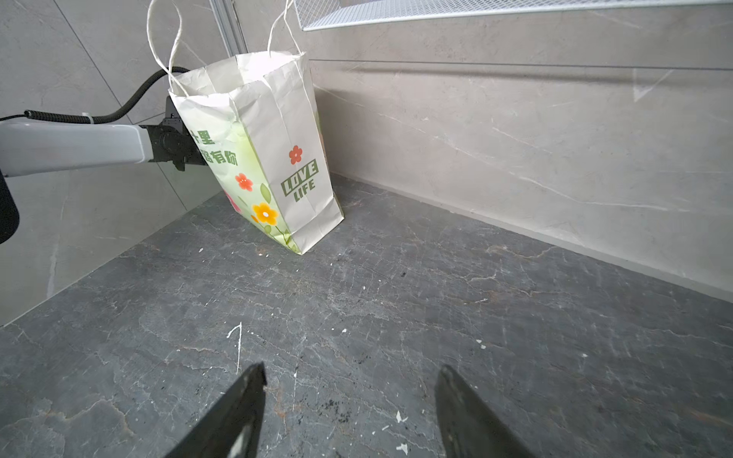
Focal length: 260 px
Find the distance between the point at x=349, y=233 and the camera. Report lengths in inches. Number only.
18.8
Next: the point at x=344, y=193 or the point at x=454, y=308, which is closer to the camera?
point at x=454, y=308
Camera-to-point at x=428, y=62 range, in inches? Number only.
16.0
Work out how far the point at x=159, y=92 is from the camera's viewpoint. Report lengths in inches. Number only.
21.9
